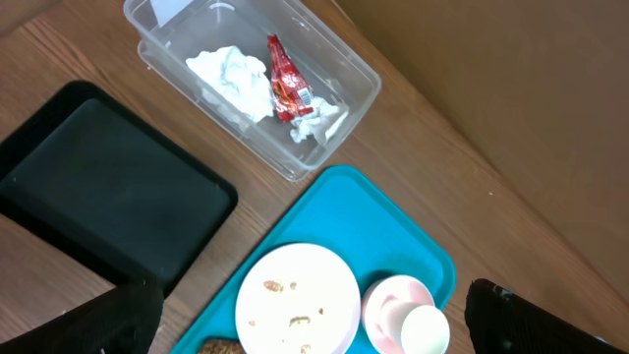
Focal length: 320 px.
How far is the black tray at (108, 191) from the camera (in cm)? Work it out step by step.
Real size ≈ 28.0 cm
Opposite edges: (19, 128), (196, 257)
Size in the image = √((196 − 19)² + (257 − 128)²) = 219 px
Distance from the camera = focal length × real size / size in the image = 320 × 28.0 / 219 = 40.9 cm
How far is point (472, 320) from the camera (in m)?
0.09
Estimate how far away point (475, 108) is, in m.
0.55
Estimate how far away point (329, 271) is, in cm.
48.9
